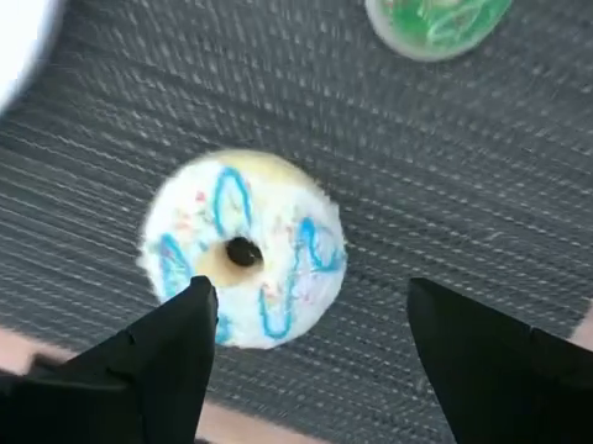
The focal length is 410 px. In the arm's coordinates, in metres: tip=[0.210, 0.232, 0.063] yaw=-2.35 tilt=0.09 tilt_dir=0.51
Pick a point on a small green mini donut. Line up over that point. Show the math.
Small green mini donut: pixel (437, 24)
Where the gripper would land: (315, 241)
Error right in the picture ≈ 0.039 m
Error up in the picture ≈ 0.074 m
Picture right, in the arm's axes = (cos(yaw), sin(yaw)) = (cos(-2.35), sin(-2.35)) = (-0.703, -0.711)
Picture up, in the arm's axes = (-sin(yaw), cos(yaw)) = (0.711, -0.703)
Move = error right × picture right + error up × picture up = 0.039 × (-0.703, -0.711) + 0.074 × (0.711, -0.703) = (0.025, -0.080) m
Goal = tip + move = (0.210, 0.232) + (0.025, -0.080) = (0.235, 0.152) m
Length of the move = √(0.025² + (-0.080)²) = 0.084 m
Lined up already (within 0.02 m)? 0.084 ≥ 0.02, so no
